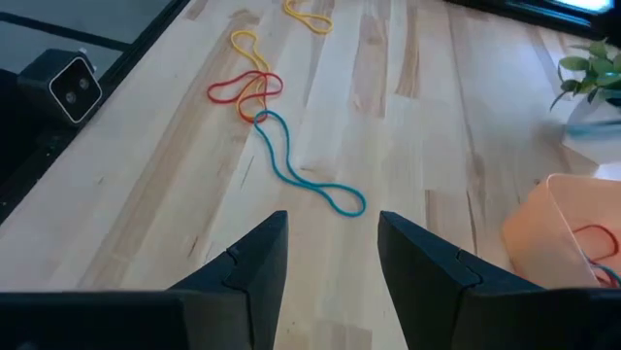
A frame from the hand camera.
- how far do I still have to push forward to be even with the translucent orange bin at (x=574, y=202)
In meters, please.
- ~0.155m
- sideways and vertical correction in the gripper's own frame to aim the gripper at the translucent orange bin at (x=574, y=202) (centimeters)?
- 22.4cm to the right and 6.6cm down
